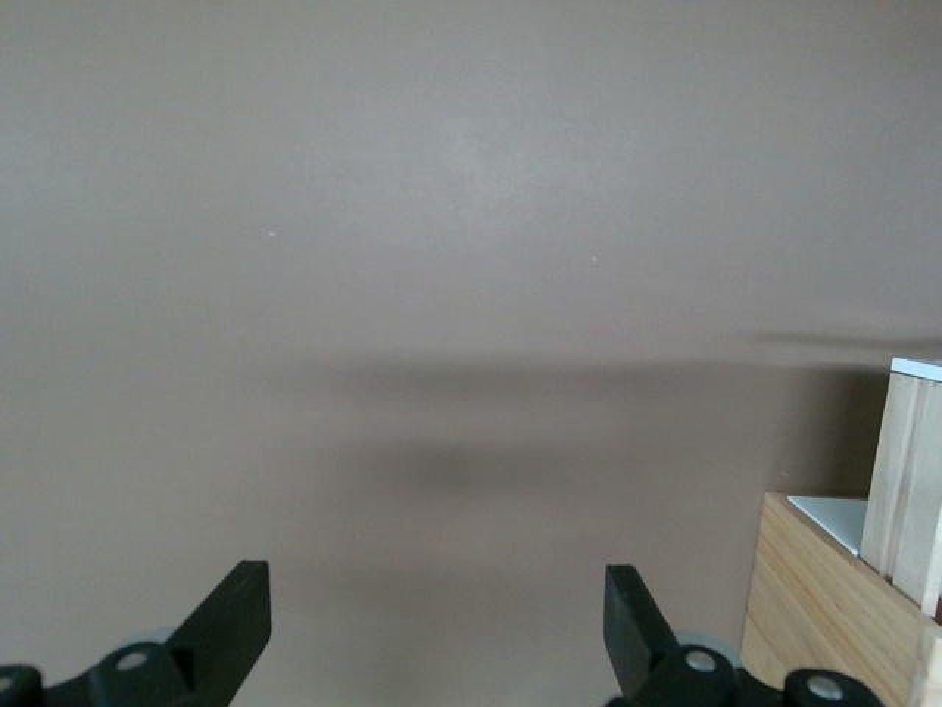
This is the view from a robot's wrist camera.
Ignoring sideways offset, the box near x=823, y=604 is ahead of the fingertips along the tool axis by 10 in.
The lateral correction needed for the box near x=823, y=604 is to the right.
Viewed through the wrist-mounted camera, the box near x=823, y=604 is displaced vertically from the gripper's boresight by 6 in down.
